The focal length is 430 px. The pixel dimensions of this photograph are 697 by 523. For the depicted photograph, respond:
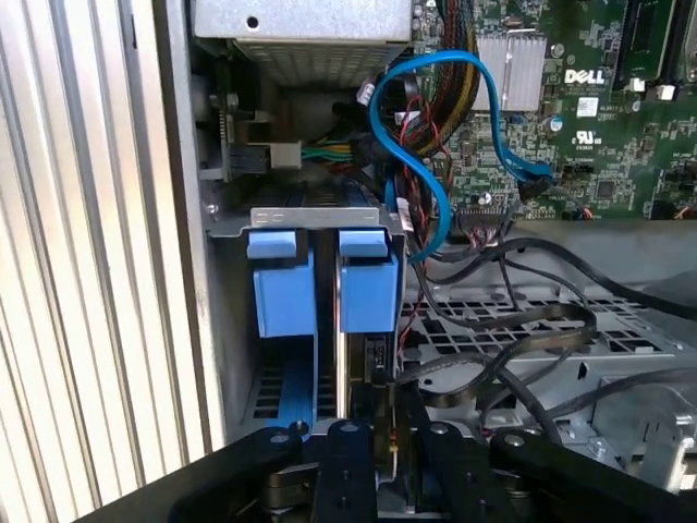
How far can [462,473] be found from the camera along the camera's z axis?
0.266ft

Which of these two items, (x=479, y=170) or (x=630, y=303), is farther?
(x=630, y=303)

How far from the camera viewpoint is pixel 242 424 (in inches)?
8.34

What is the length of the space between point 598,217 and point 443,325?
0.455ft

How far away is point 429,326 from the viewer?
0.905 ft

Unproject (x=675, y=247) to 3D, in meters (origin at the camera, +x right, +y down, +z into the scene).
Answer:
(0.251, -0.015, 0.326)

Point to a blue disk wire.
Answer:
(420,173)

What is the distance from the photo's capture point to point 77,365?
321 mm

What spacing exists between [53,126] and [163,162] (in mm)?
70

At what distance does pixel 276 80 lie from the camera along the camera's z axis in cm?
21.7

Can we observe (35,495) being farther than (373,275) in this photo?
Yes

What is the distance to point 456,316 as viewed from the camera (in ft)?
0.949

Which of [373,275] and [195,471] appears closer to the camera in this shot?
[195,471]

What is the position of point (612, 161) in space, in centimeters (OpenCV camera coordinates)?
(18.0, -7.2, 29.0)

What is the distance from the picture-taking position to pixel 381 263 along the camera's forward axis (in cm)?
15.6

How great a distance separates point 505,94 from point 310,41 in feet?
0.600

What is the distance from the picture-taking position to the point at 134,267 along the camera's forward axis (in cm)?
30.4

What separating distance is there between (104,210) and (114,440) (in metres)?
0.186
